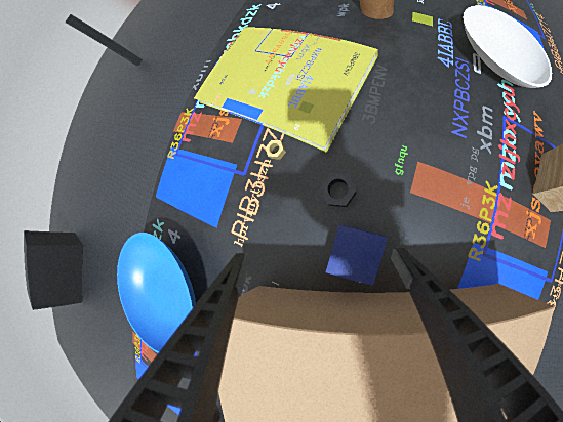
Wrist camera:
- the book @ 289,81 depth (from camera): 0.197m
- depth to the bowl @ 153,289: 0.255m
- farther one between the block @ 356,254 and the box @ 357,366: The block
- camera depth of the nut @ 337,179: 0.178m
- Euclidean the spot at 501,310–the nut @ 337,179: 0.159m
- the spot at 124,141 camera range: 1.522m
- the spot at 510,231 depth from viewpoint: 0.127m
